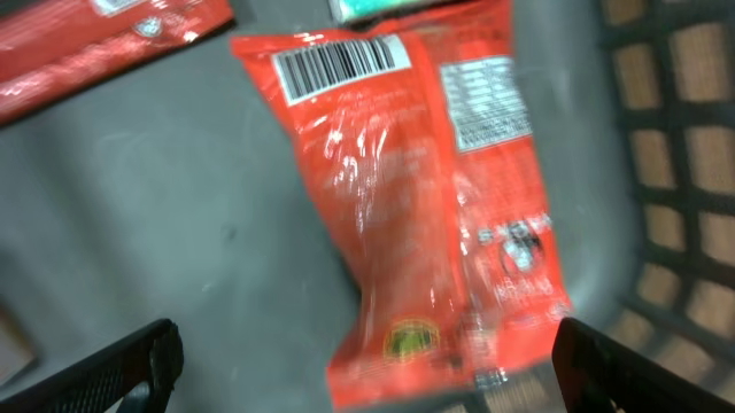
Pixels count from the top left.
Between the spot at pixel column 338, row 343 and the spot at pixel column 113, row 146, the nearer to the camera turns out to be the spot at pixel column 113, row 146.
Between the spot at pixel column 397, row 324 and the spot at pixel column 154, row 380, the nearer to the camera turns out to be the spot at pixel column 154, row 380.
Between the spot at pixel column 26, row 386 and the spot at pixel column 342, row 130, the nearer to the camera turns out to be the spot at pixel column 342, row 130.
